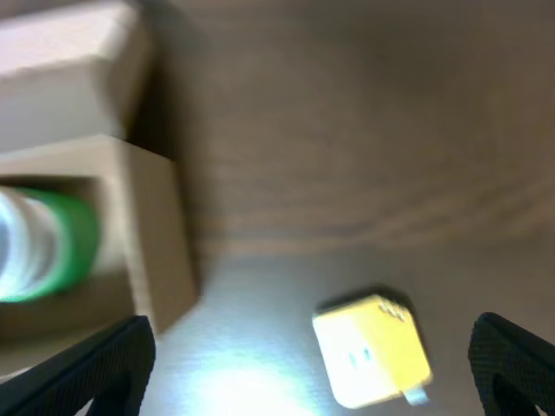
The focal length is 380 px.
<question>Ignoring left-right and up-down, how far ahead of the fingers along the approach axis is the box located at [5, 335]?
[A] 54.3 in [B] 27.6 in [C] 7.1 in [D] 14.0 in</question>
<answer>[C] 7.1 in</answer>
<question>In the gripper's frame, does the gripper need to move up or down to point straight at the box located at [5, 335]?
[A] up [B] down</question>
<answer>[B] down</answer>
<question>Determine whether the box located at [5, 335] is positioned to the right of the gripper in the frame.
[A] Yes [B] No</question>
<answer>[B] No</answer>
